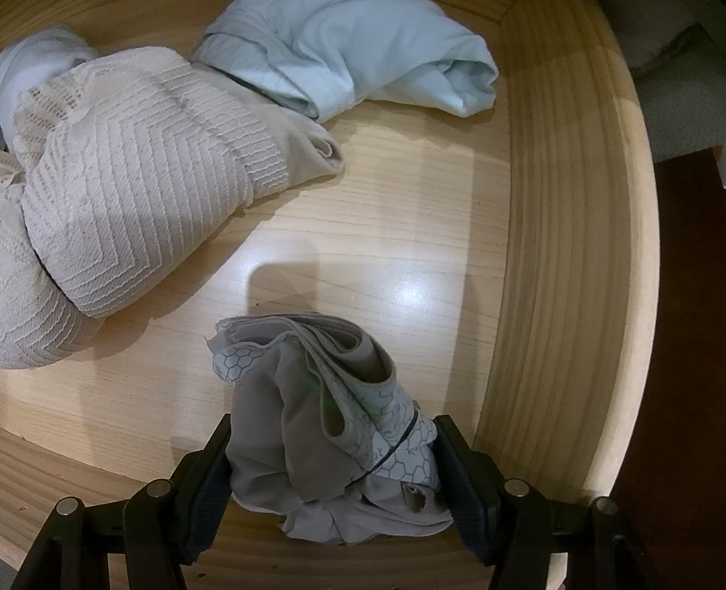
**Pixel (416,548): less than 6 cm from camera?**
No

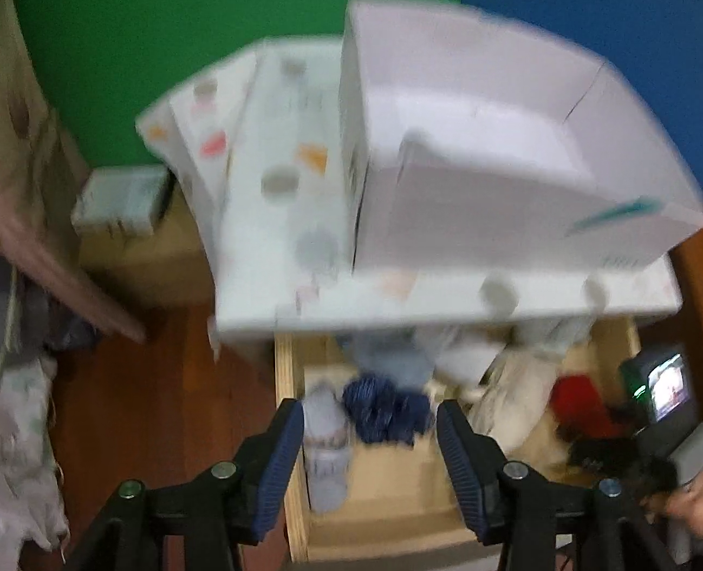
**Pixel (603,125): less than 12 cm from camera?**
No

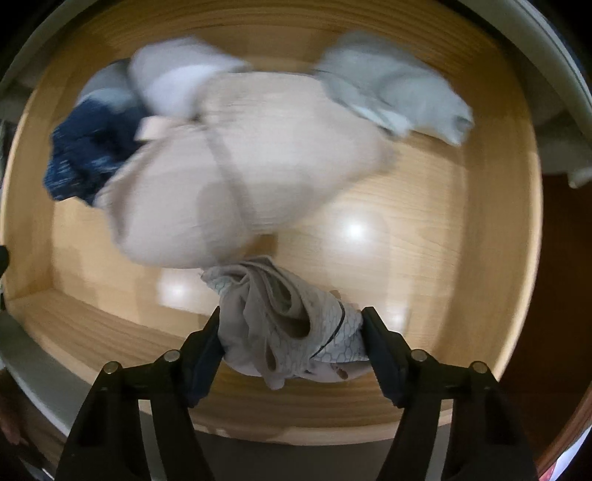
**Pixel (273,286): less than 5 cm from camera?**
No

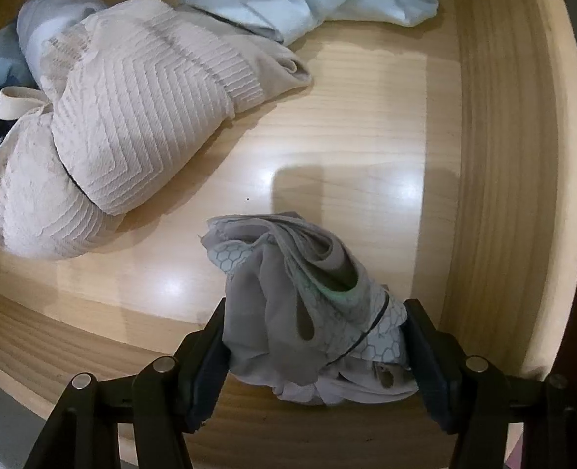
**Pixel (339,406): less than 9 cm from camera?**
No

